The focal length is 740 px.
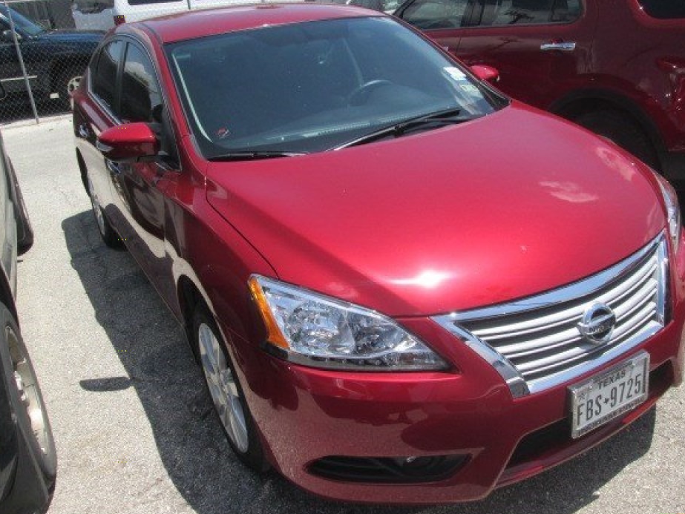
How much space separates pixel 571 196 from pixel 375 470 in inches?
45.0

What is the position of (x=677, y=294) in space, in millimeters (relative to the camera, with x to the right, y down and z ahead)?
(1120, 127, 2453)

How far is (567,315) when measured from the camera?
2.17 meters

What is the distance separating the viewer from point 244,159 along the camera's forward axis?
291cm

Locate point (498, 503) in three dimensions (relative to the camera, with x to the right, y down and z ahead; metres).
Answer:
(0.54, 0.85, 2.52)

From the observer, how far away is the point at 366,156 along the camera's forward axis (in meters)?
2.87

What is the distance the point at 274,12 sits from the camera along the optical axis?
151 inches

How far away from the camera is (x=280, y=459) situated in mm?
2361

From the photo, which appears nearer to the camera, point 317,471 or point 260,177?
point 317,471

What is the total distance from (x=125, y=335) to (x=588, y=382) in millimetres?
2707

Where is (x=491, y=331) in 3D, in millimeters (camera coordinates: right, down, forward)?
(427, 215, 2101)

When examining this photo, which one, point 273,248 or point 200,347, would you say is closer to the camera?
point 273,248

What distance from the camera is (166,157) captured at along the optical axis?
3158 millimetres

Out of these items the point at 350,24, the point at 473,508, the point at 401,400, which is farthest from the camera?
the point at 350,24

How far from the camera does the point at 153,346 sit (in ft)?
12.9

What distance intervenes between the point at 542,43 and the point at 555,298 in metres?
3.09

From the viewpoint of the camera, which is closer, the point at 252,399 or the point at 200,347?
the point at 252,399

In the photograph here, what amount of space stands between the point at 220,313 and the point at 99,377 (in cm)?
149

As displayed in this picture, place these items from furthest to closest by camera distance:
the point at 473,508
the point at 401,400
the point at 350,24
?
the point at 350,24 > the point at 473,508 > the point at 401,400

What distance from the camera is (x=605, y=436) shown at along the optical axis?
2.36m

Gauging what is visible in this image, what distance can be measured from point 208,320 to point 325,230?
0.62 metres

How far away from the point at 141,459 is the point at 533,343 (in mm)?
1716

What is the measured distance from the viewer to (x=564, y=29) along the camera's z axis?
15.3ft
